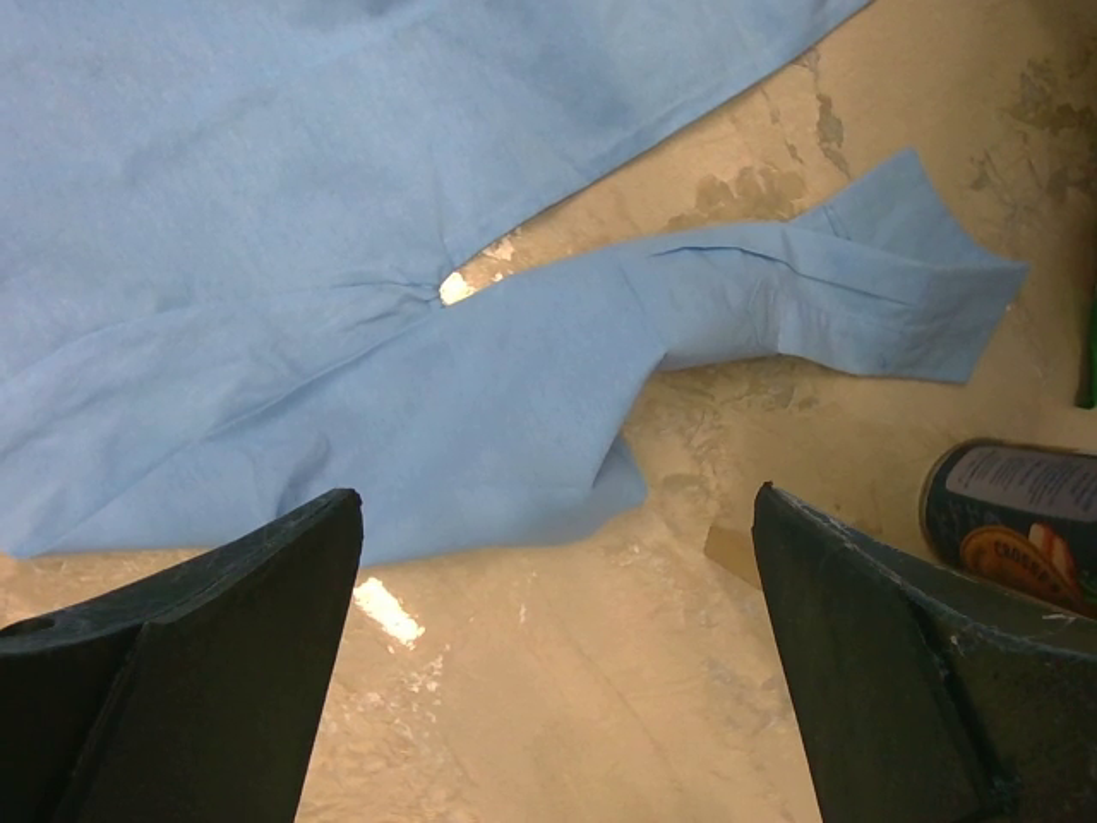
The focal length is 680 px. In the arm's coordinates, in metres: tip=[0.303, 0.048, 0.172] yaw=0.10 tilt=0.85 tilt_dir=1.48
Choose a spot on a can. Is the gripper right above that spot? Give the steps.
Can: pixel (1007, 506)
Where the gripper would land: (495, 455)
Offset right in the picture ≈ 0.233 m
Offset up in the picture ≈ -0.028 m
Picture right, in the arm's axes = (cos(yaw), sin(yaw)) = (cos(0.10), sin(0.10)) = (0.995, 0.100)
Picture up, in the arm's axes = (-sin(yaw), cos(yaw)) = (-0.100, 0.995)
Move = offset right × picture right + offset up × picture up = 0.233 × (0.995, 0.100) + (-0.028) × (-0.100, 0.995) = (0.235, -0.005) m
Goal = tip + move = (0.303, 0.048) + (0.235, -0.005) = (0.538, 0.043) m
Length of the move = √(0.235² + (-0.005)²) = 0.235 m
Lined up (within 0.02 m)? 0.235 ≥ 0.02, so no
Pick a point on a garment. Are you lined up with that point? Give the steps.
Garment: pixel (245, 189)
Where the gripper would land: (495, 455)
Offset right in the picture ≈ -0.098 m
Offset up in the picture ≈ 0.108 m
Picture right, in the arm's axes = (cos(yaw), sin(yaw)) = (cos(0.10), sin(0.10)) = (0.995, 0.100)
Picture up, in the arm's axes = (-sin(yaw), cos(yaw)) = (-0.100, 0.995)
Move = offset right × picture right + offset up × picture up = -0.098 × (0.995, 0.100) + 0.108 × (-0.100, 0.995) = (-0.108, 0.098) m
Goal = tip + move = (0.303, 0.048) + (-0.108, 0.098) = (0.195, 0.146) m
Length of the move = √((-0.108)² + 0.098²) = 0.146 m
Lined up (within 0.02 m)? 0.146 ≥ 0.02, so no
